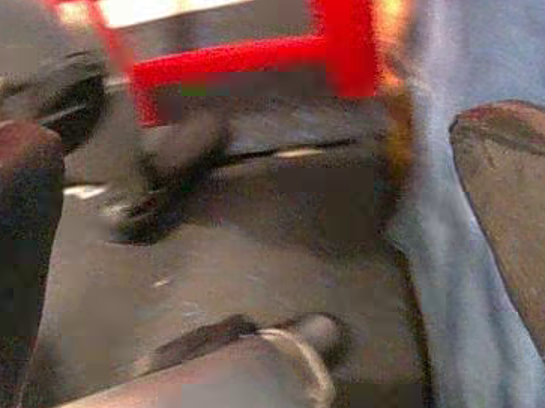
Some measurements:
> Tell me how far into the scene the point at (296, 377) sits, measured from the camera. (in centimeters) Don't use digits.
Thirty-one centimetres
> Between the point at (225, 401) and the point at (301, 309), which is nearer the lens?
The point at (225, 401)
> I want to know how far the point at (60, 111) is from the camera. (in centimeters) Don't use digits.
Thirty-seven centimetres
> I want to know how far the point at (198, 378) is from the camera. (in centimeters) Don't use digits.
Twenty-six centimetres
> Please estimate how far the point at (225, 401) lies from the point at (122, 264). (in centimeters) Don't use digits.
Fifty centimetres
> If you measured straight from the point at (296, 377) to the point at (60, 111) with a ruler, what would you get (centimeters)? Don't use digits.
Twenty-one centimetres
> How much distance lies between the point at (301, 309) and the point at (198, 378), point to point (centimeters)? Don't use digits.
Forty-three centimetres
